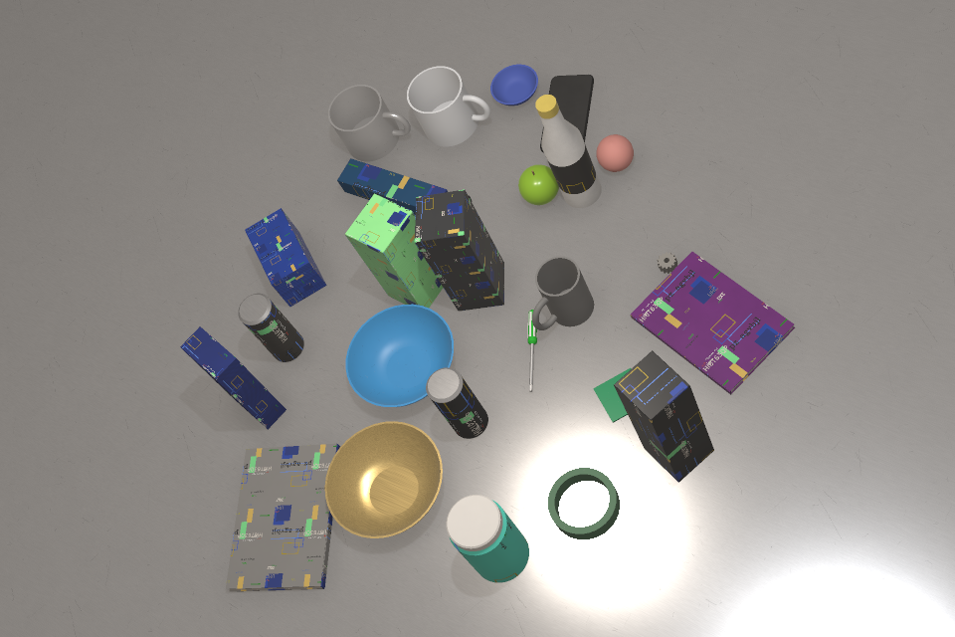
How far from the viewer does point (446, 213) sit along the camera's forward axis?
1.98 metres

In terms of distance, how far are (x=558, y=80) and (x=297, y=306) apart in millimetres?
553

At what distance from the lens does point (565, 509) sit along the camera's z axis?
6.379 ft

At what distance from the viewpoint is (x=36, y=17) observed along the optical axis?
8.966 ft

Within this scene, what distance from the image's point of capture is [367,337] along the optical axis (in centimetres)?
213.2

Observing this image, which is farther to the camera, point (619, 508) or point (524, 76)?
point (524, 76)

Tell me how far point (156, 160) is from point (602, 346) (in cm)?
90.6

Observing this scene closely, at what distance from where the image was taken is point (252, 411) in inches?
82.29

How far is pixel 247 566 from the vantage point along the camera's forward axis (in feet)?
6.66

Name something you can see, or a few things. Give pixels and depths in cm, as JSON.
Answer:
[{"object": "mug", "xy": [438, 96], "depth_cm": 231.9}, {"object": "bottle", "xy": [567, 155], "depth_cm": 204.8}]

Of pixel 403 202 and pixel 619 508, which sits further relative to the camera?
pixel 403 202

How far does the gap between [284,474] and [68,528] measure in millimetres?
362

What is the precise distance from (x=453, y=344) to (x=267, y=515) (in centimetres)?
36.6

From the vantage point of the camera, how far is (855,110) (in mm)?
2107

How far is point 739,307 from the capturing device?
78.71 inches

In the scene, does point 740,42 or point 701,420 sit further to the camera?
point 740,42

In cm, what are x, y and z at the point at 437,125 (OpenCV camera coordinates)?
(-6.4, -30.5, 224.7)

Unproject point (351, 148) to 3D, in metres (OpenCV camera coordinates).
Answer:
(-0.205, -0.276, 2.308)
